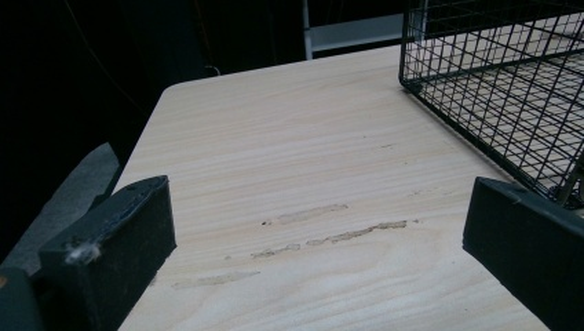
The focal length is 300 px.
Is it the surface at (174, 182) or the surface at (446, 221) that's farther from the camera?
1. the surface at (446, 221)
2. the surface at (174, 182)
2
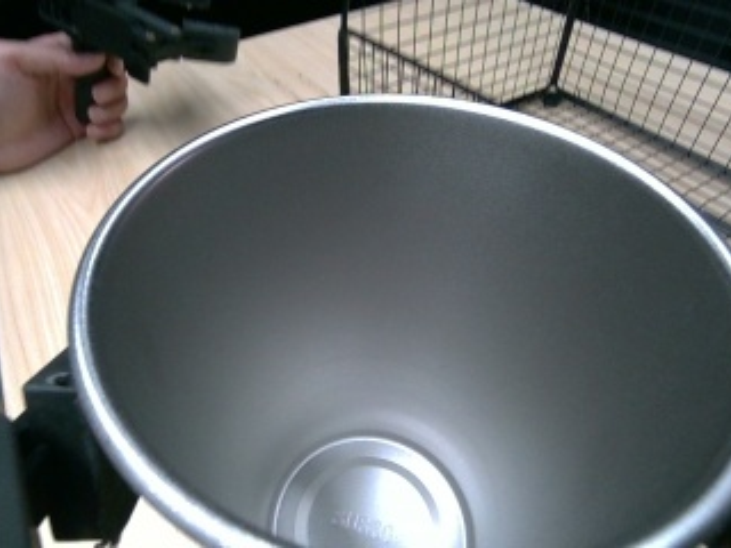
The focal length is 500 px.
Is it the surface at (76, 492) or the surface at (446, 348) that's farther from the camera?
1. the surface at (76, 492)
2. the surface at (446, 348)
2
